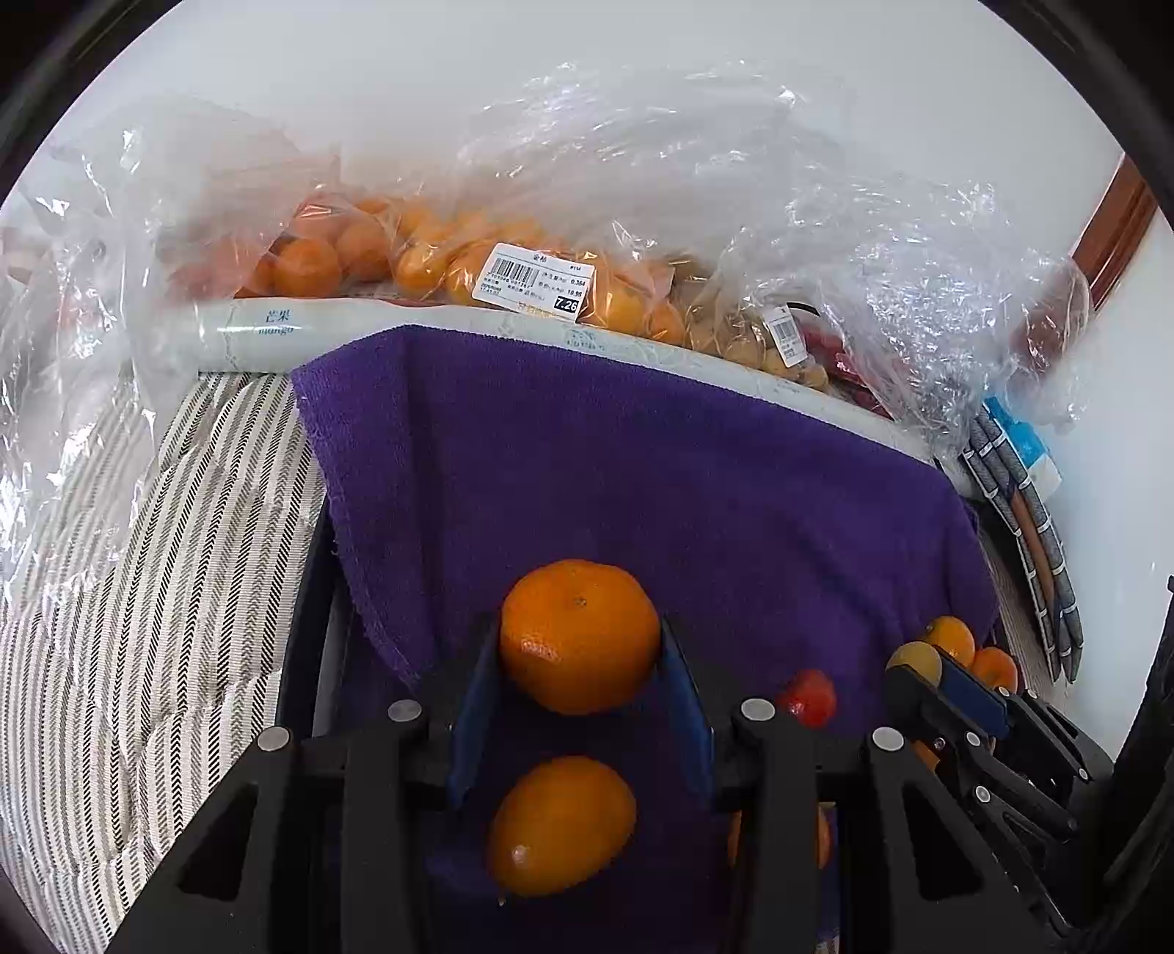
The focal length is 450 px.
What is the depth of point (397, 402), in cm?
13.5
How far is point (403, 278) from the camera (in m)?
0.207
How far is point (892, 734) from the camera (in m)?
0.065
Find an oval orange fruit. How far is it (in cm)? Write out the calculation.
Position in the image: (580, 627)
Edge pixels: (500, 636), (659, 636)
Apparent size = 659 - 500 = 159 px
Actual size ≈ 3.9 cm
Depth = focal length · actual size / apparent size = 450 · 3.9 / 159 = 11.0 cm
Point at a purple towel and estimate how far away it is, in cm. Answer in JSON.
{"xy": [475, 461], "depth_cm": 15.7}
